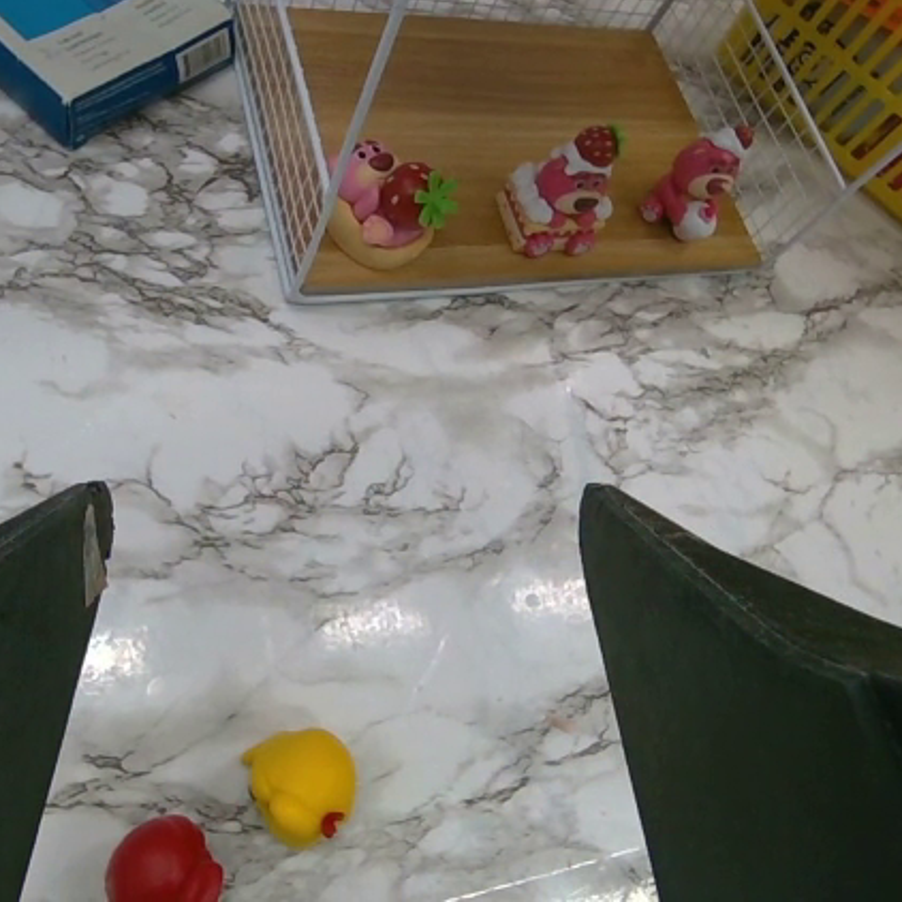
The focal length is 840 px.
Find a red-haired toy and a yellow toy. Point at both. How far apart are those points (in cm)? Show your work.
Red-haired toy: at (163, 866), depth ≈ 26.0 cm
Yellow toy: at (298, 785), depth ≈ 27.6 cm
Gap across the image ≈ 4.5 cm
Depth gap = 27.6 - 26.0 = 1.6 cm
Distance = √(gap across the image² + depth gap²) = √(4.5² + 1.6²) = 4.8 cm
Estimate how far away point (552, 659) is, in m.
0.376
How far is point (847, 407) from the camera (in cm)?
49.3
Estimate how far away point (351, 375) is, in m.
0.408
